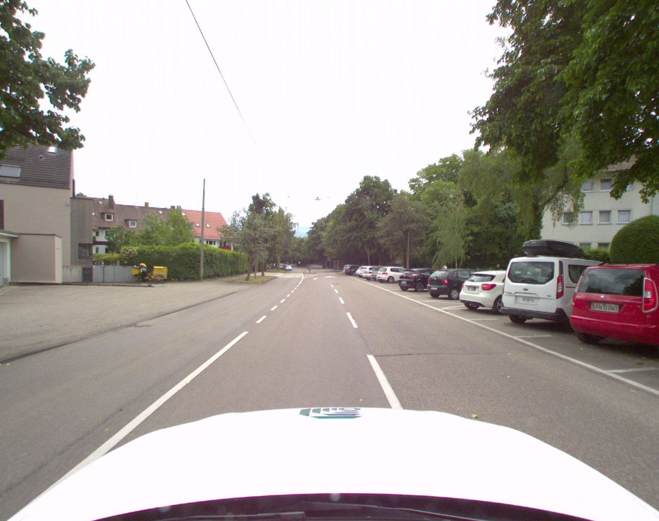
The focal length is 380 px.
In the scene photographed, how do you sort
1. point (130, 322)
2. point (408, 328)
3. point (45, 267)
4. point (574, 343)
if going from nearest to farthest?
point (574, 343), point (408, 328), point (130, 322), point (45, 267)

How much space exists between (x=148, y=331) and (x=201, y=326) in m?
1.27

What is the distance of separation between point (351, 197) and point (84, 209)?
36.1m

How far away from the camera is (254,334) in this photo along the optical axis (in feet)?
28.0

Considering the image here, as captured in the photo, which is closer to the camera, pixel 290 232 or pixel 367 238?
pixel 367 238

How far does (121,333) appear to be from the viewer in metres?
8.70

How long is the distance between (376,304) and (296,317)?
4.51 metres

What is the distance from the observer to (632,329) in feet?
20.7

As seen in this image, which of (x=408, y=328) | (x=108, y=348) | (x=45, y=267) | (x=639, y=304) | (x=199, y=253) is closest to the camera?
(x=639, y=304)

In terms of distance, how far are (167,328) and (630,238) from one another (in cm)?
2092

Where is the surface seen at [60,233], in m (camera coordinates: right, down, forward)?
(-20.52, -2.00, 28.33)

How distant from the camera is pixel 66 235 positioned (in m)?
28.6

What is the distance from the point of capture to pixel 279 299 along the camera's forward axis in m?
17.9

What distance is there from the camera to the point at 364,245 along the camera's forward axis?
6252 centimetres

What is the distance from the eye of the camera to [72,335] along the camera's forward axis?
826 cm

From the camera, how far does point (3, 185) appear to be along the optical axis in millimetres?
26469

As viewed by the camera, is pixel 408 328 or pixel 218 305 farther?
pixel 218 305

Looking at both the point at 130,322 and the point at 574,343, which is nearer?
the point at 574,343

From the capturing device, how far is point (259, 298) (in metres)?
18.2

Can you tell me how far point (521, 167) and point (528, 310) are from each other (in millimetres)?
4465

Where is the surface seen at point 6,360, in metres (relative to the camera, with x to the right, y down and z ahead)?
(-5.21, 1.58, 5.95)

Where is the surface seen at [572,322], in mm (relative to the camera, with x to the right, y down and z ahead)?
(4699, 1194, 7330)

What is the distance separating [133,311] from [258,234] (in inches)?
852
